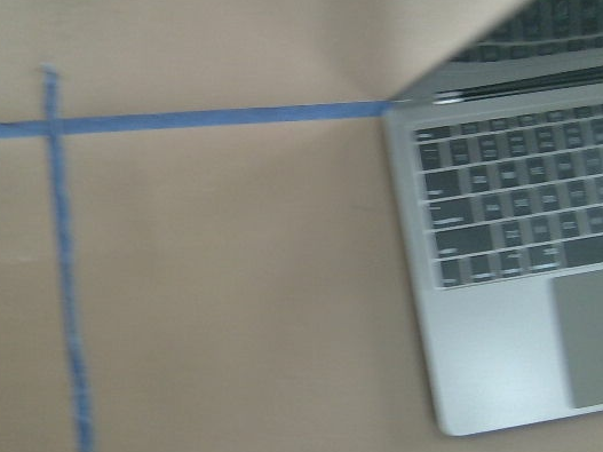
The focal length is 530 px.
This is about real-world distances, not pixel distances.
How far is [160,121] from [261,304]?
5.15 inches

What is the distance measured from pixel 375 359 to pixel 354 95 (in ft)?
0.555

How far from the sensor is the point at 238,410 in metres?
0.328

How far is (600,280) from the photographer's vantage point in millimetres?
354

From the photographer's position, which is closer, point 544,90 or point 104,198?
point 104,198

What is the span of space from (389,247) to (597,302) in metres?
0.142

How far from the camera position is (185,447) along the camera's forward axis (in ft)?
1.061

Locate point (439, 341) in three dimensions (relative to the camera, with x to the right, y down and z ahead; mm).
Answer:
(88, 73, 340)

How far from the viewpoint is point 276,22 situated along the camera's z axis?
1.121ft

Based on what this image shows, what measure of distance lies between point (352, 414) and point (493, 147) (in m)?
0.193

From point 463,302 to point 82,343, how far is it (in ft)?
0.787

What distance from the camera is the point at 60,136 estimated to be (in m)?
0.323

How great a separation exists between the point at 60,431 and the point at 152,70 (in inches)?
9.08

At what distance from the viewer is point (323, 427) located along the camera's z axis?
333 mm

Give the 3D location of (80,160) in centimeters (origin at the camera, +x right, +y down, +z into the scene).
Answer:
(-13.6, -4.0, 32.4)

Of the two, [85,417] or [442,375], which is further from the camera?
[442,375]

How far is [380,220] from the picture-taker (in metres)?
0.341

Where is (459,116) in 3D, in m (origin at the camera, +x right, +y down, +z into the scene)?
(0.101, -0.070, 0.348)

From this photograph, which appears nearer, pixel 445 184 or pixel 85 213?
pixel 85 213

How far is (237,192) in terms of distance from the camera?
1.097ft

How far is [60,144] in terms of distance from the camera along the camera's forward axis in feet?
1.061
